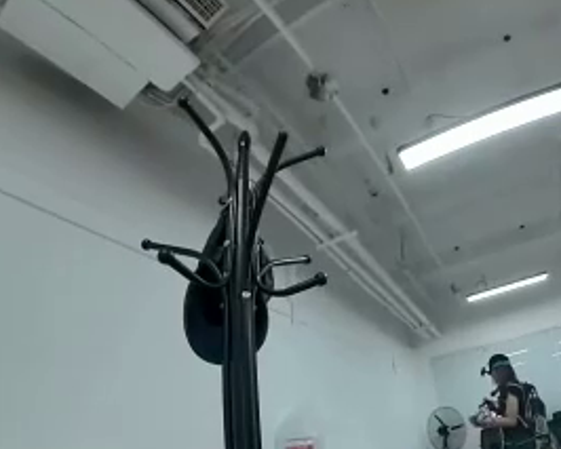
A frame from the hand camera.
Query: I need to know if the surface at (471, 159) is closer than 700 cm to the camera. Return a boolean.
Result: True
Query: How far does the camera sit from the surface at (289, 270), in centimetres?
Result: 278.4 cm.
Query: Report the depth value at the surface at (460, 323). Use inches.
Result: 187.7 in.
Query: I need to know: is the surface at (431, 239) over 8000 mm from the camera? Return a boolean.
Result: False
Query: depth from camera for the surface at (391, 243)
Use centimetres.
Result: 406.5 cm.
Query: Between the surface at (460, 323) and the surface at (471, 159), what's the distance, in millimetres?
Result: 3079 mm.
